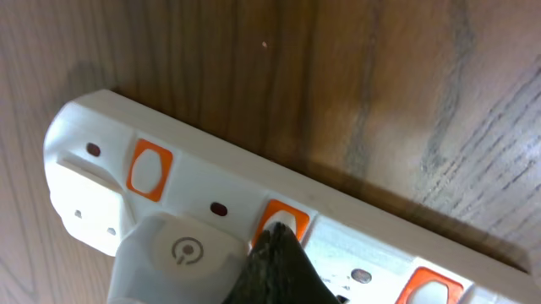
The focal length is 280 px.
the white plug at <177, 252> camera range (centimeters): 8
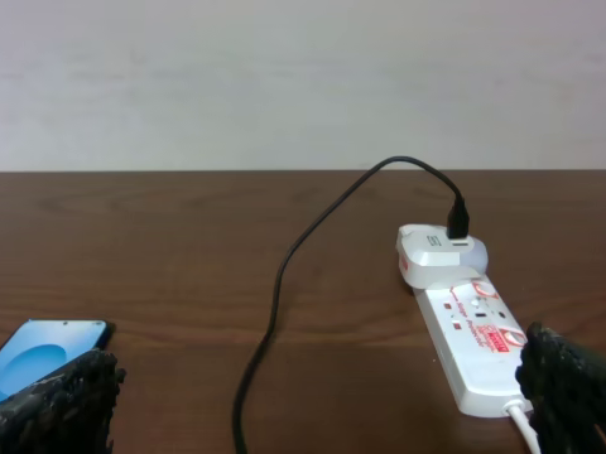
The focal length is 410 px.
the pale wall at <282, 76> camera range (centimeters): 55
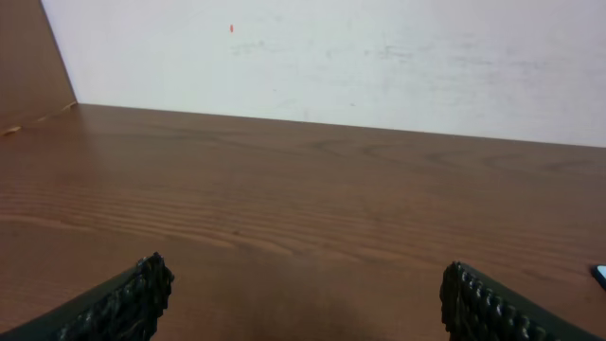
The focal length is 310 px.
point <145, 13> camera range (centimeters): 54
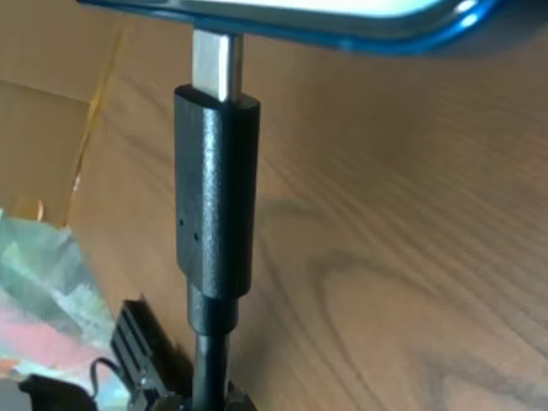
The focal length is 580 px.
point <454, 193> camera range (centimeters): 33
